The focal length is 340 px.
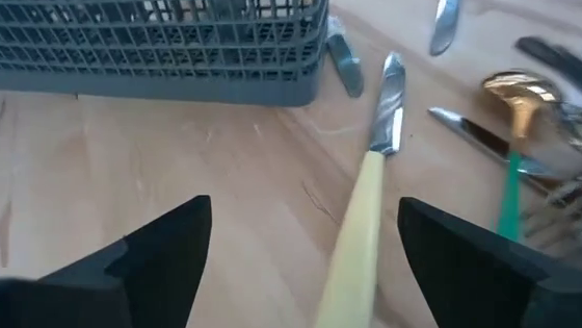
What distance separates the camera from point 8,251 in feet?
0.52

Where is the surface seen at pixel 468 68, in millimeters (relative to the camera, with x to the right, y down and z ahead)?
(119, -64, 230)

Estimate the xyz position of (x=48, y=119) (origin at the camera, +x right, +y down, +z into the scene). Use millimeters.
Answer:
(-170, -31, 227)

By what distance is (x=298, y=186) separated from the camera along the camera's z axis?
0.570 ft

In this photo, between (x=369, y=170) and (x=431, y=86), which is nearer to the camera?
(x=369, y=170)

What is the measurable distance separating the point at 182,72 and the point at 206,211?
0.14 m

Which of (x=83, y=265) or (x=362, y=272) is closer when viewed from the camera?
(x=83, y=265)

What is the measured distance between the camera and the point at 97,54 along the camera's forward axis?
209 millimetres

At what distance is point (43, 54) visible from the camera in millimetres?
219

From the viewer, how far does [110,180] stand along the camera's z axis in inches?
7.30

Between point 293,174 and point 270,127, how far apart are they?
0.131 ft

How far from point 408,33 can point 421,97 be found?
8.0 cm

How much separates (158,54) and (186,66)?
18 millimetres

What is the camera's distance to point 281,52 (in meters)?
0.19

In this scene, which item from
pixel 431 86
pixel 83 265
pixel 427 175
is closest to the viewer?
pixel 83 265

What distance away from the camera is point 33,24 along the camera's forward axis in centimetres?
19.7

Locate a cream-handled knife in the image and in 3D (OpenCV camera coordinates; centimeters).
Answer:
(366,218), at (3.4, 2.4, 15.5)

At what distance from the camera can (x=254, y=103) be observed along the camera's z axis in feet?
0.72
